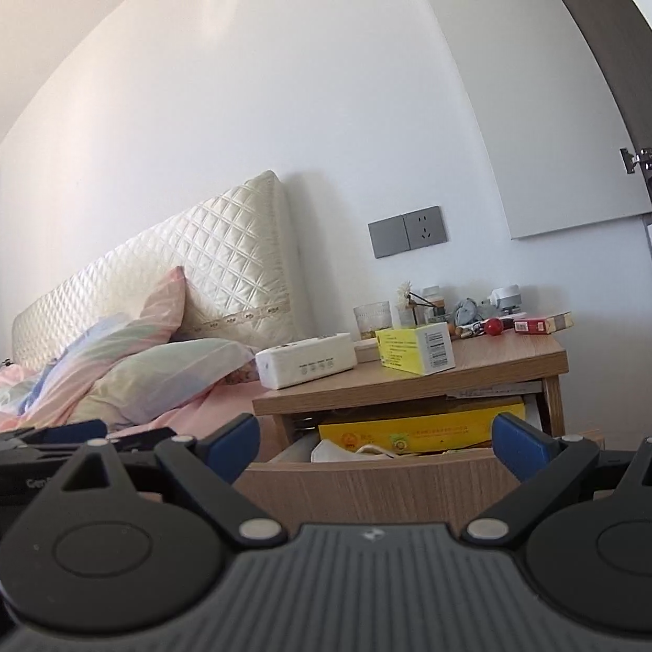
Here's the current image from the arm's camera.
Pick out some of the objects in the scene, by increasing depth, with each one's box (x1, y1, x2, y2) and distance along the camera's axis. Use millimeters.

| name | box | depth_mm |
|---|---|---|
| yellow box | [376, 323, 455, 375] | 424 |
| large yellow box | [318, 397, 526, 454] | 481 |
| red box | [514, 312, 573, 335] | 508 |
| pastel pillow | [20, 267, 185, 427] | 522 |
| white box | [256, 333, 357, 389] | 546 |
| pastel pillow | [69, 338, 253, 432] | 562 |
| red ball | [483, 318, 504, 336] | 632 |
| white cabinet | [430, 0, 651, 238] | 739 |
| clear glass cup | [353, 301, 393, 339] | 823 |
| white quilted headboard | [13, 171, 314, 368] | 878 |
| gray wall socket | [403, 206, 448, 249] | 879 |

